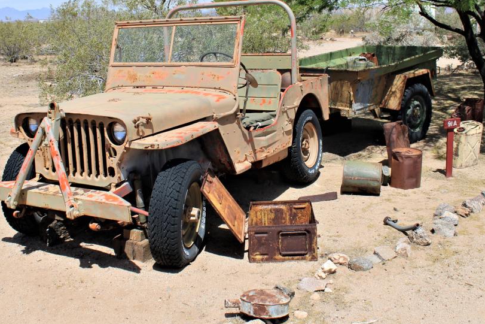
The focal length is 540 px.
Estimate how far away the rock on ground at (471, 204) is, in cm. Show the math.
Opposite edges: (462, 204), (483, 204)
Actual size ≈ 21.9 cm
Size in pixels = 483 − 462 = 21 px
Depth = focal length × actual size / size in pixels = 540 × 21.9 / 21 = 563.1 cm
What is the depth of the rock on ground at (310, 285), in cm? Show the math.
Opposite edges: (299, 281), (325, 288)
Actual size ≈ 20.5 cm
Size in pixels = √((325 − 299)² + (288 − 281)²) = 27 px
Depth = focal length × actual size / size in pixels = 540 × 20.5 / 27 = 410.0 cm
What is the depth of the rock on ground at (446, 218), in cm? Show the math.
Opposite edges: (437, 217), (457, 225)
Actual size ≈ 20.5 cm
Size in pixels = √((457 − 437)² + (225 − 217)²) = 22 px
Depth = focal length × actual size / size in pixels = 540 × 20.5 / 22 = 503.2 cm
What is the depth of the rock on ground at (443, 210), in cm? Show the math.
Opposite edges: (433, 214), (454, 208)
Actual size ≈ 21.3 cm
Size in pixels = √((454 − 433)² + (214 − 208)²) = 22 px
Depth = focal length × actual size / size in pixels = 540 × 21.3 / 22 = 522.8 cm
